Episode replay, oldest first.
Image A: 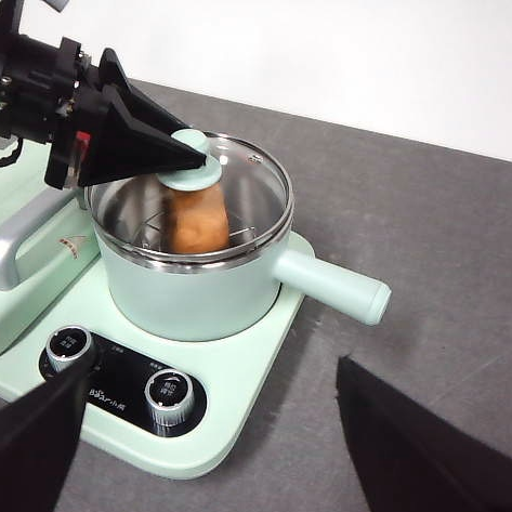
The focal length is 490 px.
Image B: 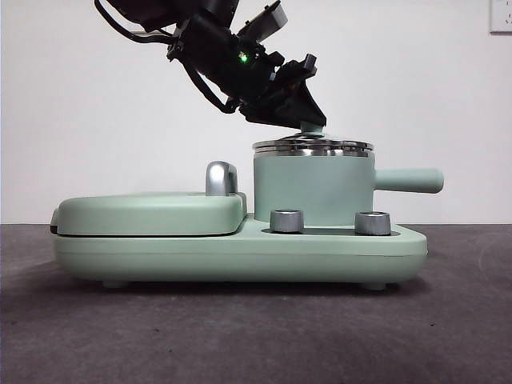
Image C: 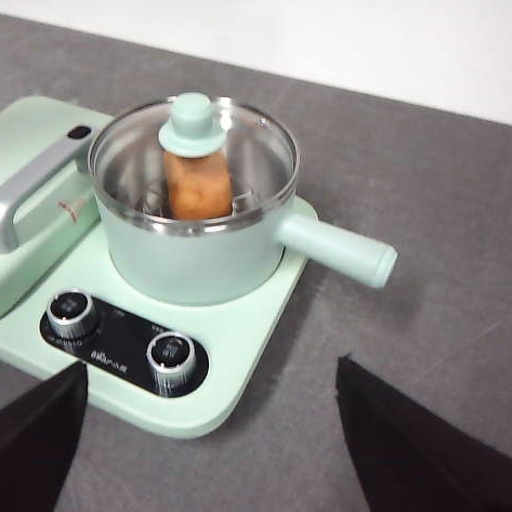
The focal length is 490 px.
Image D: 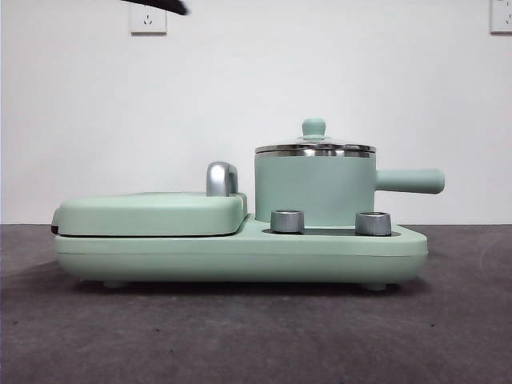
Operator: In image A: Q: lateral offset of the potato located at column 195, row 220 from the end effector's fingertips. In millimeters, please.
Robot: left by 12
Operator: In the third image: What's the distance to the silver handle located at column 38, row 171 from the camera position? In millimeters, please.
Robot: 382
